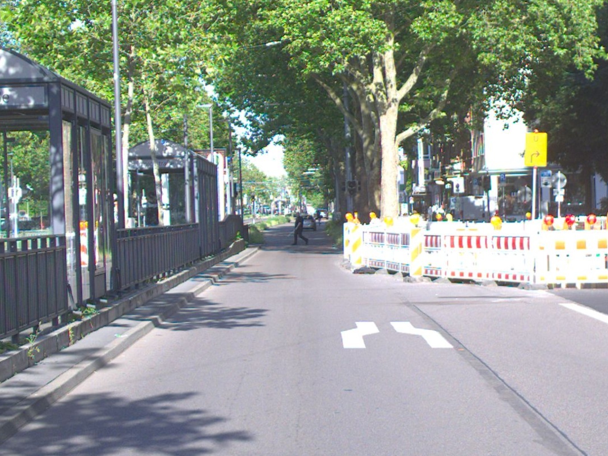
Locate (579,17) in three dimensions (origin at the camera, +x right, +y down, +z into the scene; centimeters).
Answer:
(886, -672, 6240)

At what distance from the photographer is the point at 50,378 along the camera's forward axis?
1622 centimetres

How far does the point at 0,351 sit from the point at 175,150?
90.7 feet

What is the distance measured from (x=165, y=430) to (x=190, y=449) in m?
1.10

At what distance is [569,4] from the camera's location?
61428mm

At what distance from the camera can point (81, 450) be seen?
1219cm

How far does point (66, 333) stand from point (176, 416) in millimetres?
4889

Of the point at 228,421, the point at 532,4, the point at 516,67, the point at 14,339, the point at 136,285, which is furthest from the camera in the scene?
the point at 516,67

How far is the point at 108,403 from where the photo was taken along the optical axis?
15095mm

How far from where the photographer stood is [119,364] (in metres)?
18.7

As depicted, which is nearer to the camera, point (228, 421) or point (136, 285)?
point (228, 421)

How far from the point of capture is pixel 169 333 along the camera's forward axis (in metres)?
23.4

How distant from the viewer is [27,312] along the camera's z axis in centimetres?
1741

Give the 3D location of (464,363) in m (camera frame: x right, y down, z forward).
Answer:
(1.58, 1.33, 19.16)

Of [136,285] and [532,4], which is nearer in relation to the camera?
[136,285]

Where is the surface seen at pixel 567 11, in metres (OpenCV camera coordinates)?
(8.27, -6.77, 61.00)

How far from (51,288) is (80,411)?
464cm

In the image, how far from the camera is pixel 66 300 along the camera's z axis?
20020mm

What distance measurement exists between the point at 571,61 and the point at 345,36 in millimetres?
14295

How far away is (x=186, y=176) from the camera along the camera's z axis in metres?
48.4

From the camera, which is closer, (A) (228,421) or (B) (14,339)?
(A) (228,421)

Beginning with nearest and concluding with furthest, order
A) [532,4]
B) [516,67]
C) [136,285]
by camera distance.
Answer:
[136,285] → [532,4] → [516,67]

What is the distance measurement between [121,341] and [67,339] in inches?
74.7
